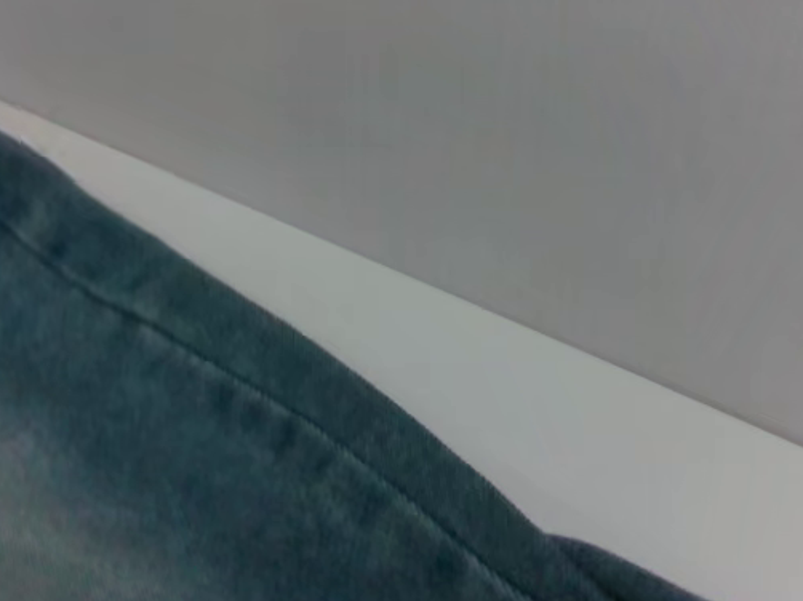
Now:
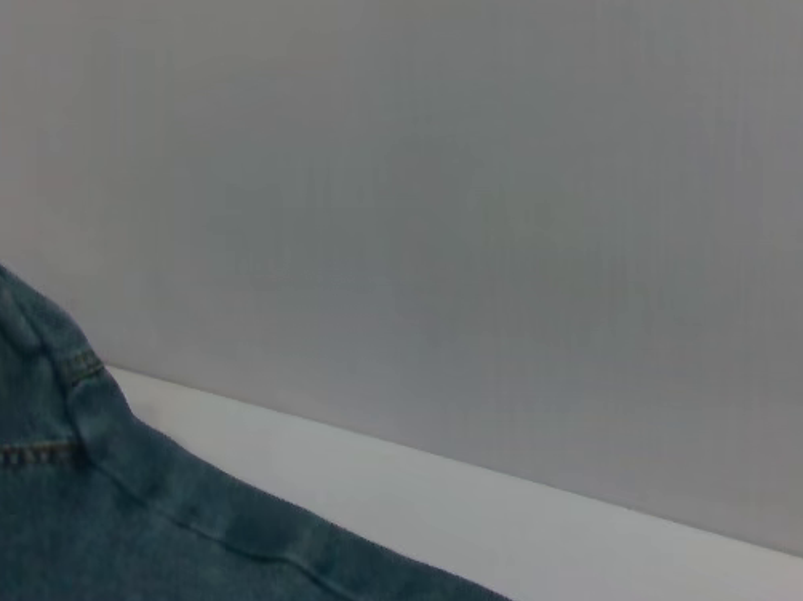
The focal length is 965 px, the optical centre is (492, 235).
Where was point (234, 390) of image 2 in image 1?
[83, 111]
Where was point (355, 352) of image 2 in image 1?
[204, 87]
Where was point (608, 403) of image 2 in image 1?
[443, 173]
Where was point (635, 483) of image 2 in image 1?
[459, 254]
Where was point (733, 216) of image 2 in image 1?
out of view
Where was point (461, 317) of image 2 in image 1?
[310, 65]
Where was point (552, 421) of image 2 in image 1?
[389, 184]
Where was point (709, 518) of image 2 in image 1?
[521, 295]
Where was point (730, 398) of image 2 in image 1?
[555, 182]
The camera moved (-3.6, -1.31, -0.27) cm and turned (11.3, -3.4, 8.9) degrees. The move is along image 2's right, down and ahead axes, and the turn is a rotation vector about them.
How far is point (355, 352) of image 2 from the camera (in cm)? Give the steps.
Same point in image 1: (204, 87)
Lens distortion: small
Without the rotation = (204, 87) rotated by (-11.3, 3.4, -8.9) degrees = (263, 319)
Parallax in x = 263 - 355 = -92 px
Pixels from centre = 263 - 492 = -229 px
Depth = (focal length · move right - pixels from centre · move ahead) / parallax = (965 · (-3.6) - (-229) · (-0.27)) / (-92) = (-3474 - 61.83) / (-92) = -3535.83 / (-92) = 38.4 cm
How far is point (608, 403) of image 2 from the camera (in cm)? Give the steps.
Same point in image 1: (443, 173)
Lens distortion: small
Without the rotation = (443, 173) rotated by (-11.3, 3.4, -8.9) degrees = (506, 367)
Parallax in x = 506 - 608 = -102 px
Pixels from centre = 506 - 492 = 14 px
Depth = (focal length · move right - pixels from centre · move ahead) / parallax = (965 · (-3.6) - 14 · (-0.27)) / (-102) = (-3474 - (-3.78)) / (-102) = -3470.22 / (-102) = 34.0 cm
